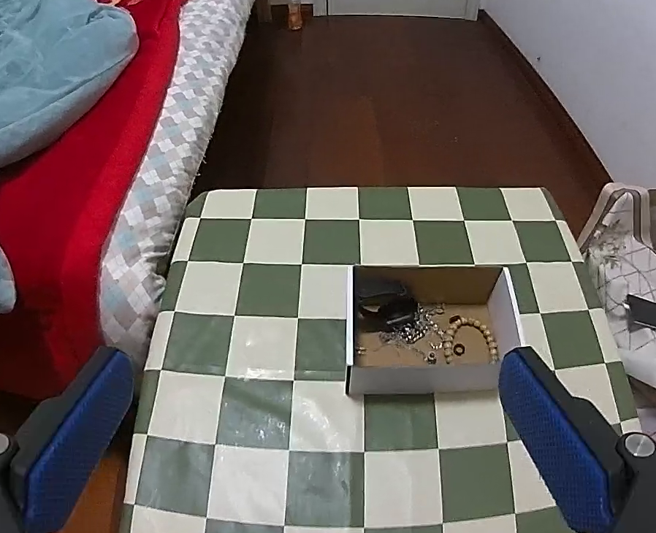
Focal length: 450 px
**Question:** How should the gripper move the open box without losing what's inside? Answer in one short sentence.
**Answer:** Grip it gently by its sides and keep it level so the jewellery doesn't spill out.

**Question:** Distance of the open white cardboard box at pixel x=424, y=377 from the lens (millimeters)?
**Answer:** 419 millimetres

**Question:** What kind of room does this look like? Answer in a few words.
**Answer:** A bedroom with dark flooring

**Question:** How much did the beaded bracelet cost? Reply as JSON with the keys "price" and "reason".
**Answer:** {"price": null, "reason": "The photo doesn't show what it cost, so I can't tell."}

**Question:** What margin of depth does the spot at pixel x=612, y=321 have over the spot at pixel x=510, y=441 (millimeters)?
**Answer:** 388 millimetres

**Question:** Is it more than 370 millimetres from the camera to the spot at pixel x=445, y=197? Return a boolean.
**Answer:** true

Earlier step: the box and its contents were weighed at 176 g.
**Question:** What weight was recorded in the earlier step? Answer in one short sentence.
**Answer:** The recorded weight was 176 g.

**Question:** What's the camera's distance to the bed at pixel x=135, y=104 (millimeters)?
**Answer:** 730 millimetres

